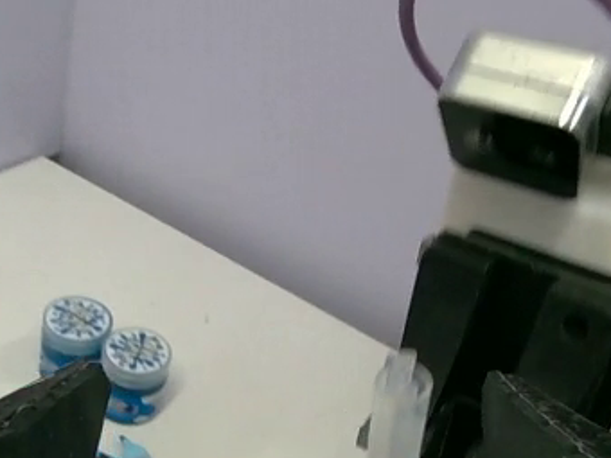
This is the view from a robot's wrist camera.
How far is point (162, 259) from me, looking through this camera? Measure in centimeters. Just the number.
89.3
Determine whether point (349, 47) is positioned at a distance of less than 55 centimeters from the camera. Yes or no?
No
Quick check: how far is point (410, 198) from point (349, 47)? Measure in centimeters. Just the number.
18.3
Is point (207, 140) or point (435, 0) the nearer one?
point (435, 0)
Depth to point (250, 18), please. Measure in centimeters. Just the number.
84.3
